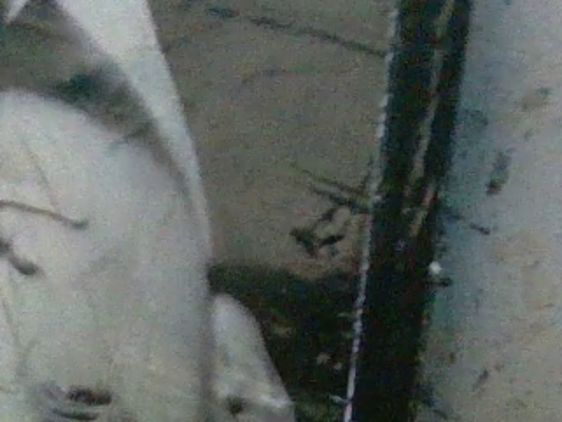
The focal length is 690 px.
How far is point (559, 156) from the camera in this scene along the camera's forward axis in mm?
78

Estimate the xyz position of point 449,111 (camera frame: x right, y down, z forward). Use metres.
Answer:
(0.015, -0.009, 0.067)

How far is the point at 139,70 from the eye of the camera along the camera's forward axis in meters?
0.073

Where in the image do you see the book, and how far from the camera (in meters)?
(135, 205), 0.076 meters

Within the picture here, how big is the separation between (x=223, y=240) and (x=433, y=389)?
3.4cm

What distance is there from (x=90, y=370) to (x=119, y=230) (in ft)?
0.061

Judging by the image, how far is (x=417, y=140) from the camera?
0.221 ft

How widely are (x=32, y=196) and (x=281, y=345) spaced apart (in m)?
0.034

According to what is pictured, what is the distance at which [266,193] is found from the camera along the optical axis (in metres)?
0.071

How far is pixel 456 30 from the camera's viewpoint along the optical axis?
0.214 feet

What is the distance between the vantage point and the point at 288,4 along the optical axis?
6.8cm

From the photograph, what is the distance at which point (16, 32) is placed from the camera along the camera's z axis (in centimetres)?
7.6

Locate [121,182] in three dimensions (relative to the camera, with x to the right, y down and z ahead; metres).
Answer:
(-0.018, -0.003, 0.076)

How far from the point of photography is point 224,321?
7.5 centimetres
